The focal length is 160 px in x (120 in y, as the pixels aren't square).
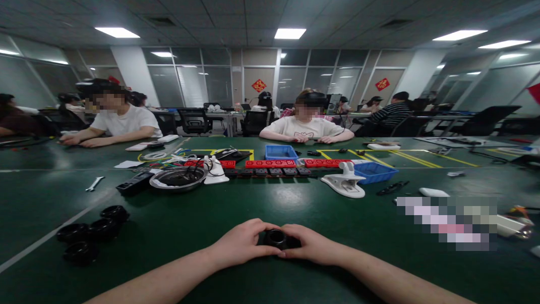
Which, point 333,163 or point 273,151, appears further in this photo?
point 273,151

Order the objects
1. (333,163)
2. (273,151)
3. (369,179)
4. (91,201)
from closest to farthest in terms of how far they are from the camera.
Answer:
(91,201) → (369,179) → (333,163) → (273,151)

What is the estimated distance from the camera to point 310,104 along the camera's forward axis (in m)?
1.200

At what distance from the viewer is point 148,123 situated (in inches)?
44.95

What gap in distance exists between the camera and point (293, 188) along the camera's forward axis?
0.508 meters

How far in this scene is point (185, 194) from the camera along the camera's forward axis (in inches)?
17.14

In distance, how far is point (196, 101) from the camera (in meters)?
6.455

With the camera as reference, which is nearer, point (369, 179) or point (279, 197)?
point (279, 197)

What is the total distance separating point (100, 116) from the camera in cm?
106.8

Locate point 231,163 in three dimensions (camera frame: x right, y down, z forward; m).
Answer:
(-0.150, 0.060, 0.596)

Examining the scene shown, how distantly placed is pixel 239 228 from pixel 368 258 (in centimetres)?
20.2

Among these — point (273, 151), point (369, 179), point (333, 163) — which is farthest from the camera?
point (273, 151)

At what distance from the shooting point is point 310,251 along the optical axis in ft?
0.801

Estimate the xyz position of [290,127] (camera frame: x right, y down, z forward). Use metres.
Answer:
(0.151, -0.246, 1.289)

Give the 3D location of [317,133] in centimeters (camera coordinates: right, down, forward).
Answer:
(36.1, -17.7, 130.4)

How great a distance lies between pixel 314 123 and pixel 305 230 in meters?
1.185

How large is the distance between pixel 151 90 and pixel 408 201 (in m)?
6.357

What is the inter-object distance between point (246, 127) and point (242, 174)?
202.7 centimetres

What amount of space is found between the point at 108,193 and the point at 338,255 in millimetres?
627

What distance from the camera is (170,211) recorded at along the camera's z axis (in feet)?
1.194

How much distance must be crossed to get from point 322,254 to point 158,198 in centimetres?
44.7

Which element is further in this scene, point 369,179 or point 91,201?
point 369,179

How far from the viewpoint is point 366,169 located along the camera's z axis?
0.663m
